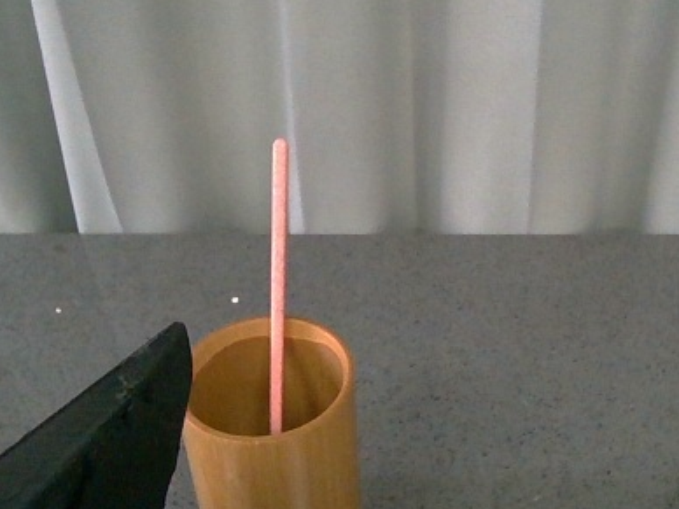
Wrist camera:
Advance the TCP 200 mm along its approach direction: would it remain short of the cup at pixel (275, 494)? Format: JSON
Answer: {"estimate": false}
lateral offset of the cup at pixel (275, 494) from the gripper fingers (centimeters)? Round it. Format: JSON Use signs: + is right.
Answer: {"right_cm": -7}
